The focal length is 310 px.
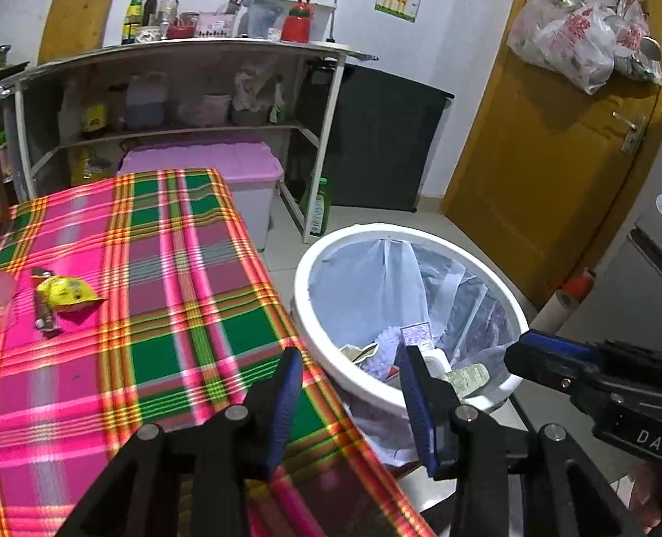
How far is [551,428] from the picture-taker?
5.9cm

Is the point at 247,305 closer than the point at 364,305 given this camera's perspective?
Yes

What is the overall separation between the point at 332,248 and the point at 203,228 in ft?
0.458

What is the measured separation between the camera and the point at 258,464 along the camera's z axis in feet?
0.208

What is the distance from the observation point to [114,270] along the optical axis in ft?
0.766

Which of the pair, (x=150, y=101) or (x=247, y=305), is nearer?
(x=247, y=305)

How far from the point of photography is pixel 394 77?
109.8 cm

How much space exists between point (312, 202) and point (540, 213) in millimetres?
961

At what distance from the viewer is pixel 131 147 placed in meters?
0.925

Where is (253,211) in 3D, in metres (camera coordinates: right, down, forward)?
(-0.244, -0.179, 0.931)

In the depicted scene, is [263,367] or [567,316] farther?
[567,316]

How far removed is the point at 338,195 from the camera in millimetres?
1409

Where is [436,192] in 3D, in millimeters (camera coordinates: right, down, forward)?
(578, -422, 1584)

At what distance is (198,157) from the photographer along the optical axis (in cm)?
88.5

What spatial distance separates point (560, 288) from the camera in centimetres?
95.3

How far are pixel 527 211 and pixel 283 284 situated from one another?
1.080m

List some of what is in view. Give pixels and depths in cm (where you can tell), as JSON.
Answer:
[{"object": "dark snack bar wrapper", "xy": [43, 319]}, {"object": "wooden door", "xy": [553, 158], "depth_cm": 96.6}, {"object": "yellow wrapper", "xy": [68, 292]}, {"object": "green bottle", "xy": [319, 207], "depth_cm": 112.5}, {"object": "pink-lidded box", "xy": [205, 163]}, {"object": "plaid-covered table", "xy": [165, 282], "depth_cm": 23.8}]

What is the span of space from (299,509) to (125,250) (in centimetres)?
27.1
